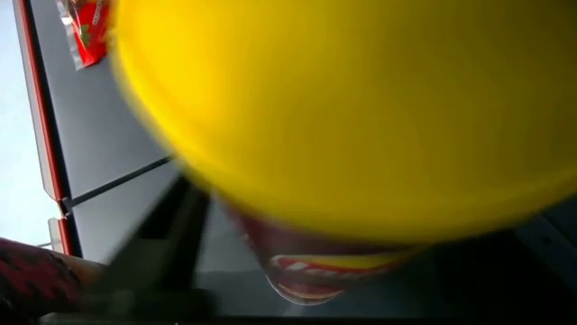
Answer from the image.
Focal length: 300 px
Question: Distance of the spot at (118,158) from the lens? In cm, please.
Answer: It's roughly 28.2 centimetres from the lens.

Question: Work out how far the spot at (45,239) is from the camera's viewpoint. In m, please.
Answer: About 0.249 metres.

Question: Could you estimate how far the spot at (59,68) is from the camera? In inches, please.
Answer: Somewhere near 13.3 inches.

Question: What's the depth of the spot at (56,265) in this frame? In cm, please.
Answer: About 11.3 centimetres from the camera.

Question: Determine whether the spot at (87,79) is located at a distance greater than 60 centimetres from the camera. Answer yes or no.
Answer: No

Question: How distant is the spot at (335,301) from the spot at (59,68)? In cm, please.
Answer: approx 37.8 centimetres

